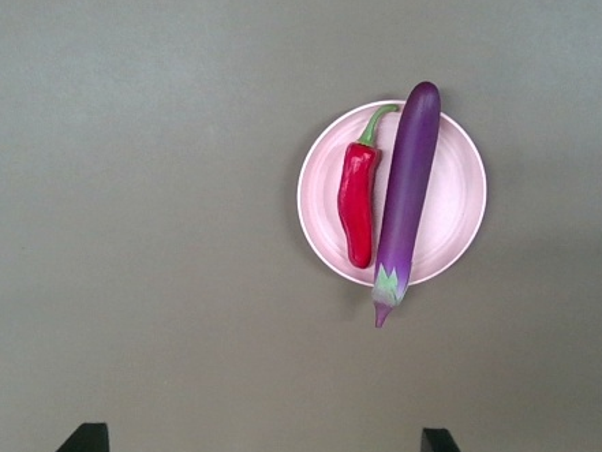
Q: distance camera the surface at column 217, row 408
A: About 650mm.
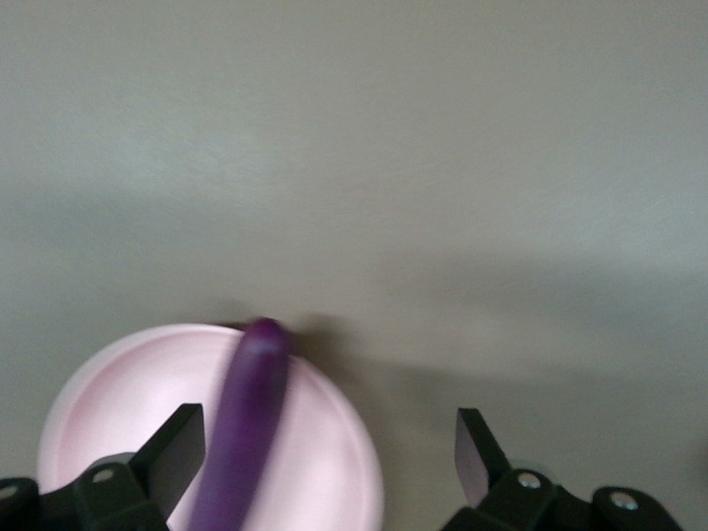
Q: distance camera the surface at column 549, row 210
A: About 243mm.
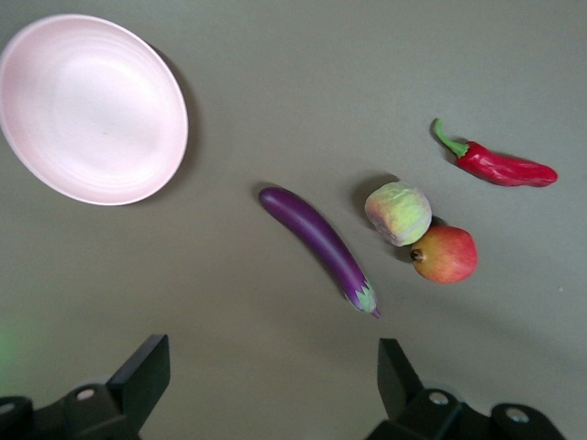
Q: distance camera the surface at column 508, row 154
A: About 442mm.
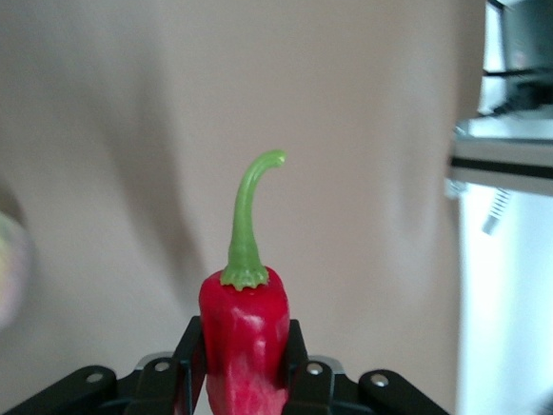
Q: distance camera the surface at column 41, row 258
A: About 230mm.
